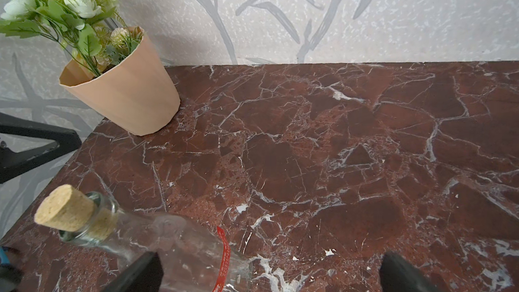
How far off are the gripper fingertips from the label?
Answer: 15.9 cm
